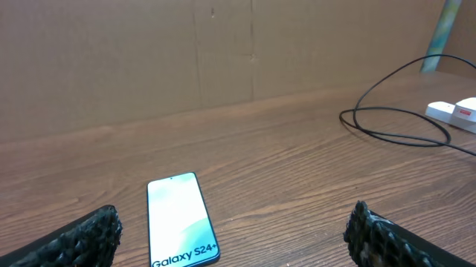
(1) Is the fingertip distance to the phone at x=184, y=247 shorter than 30 centimetres?
Solution: yep
